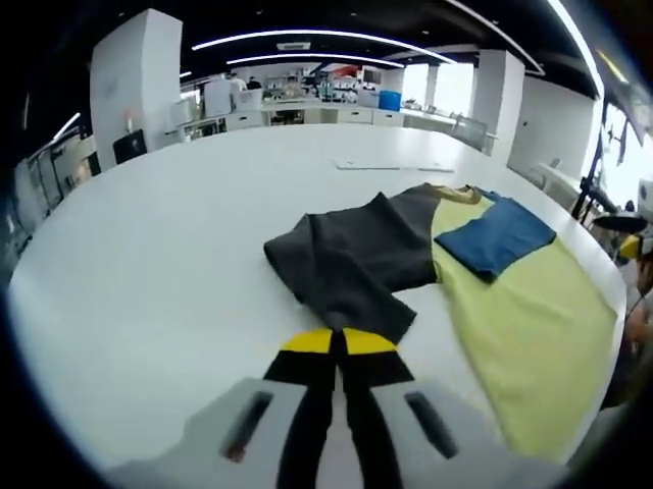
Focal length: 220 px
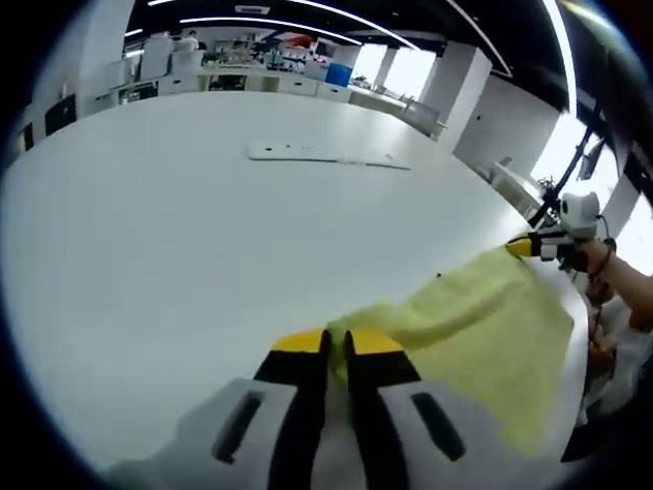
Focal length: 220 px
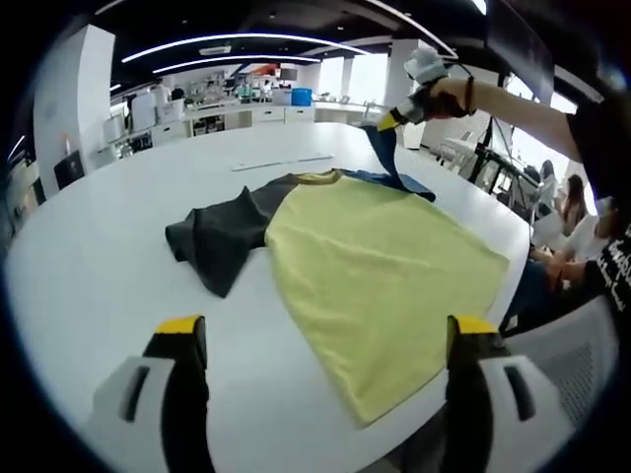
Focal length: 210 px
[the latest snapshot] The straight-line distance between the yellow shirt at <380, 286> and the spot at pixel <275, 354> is 6 inches.
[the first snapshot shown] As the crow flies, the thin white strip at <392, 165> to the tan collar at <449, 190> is 6 inches.
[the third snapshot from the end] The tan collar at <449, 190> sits 13 inches from the camera.
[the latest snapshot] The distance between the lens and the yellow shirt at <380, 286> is 9 inches.
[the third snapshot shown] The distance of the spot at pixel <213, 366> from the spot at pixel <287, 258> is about 6 inches.
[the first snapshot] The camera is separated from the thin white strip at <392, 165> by 17 inches.
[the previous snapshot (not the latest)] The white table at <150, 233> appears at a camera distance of 5 inches.
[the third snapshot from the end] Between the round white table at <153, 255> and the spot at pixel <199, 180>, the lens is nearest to the round white table at <153, 255>.
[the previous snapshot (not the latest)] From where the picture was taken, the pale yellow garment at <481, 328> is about 6 inches away.
